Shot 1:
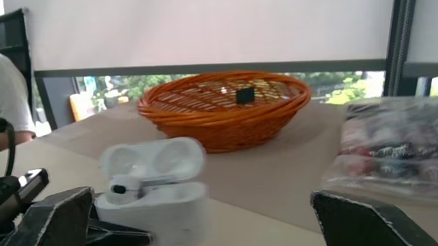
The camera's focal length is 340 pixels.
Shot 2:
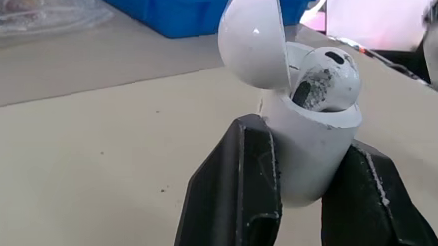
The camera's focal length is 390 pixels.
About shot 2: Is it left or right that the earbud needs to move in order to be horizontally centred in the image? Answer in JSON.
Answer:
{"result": "left"}
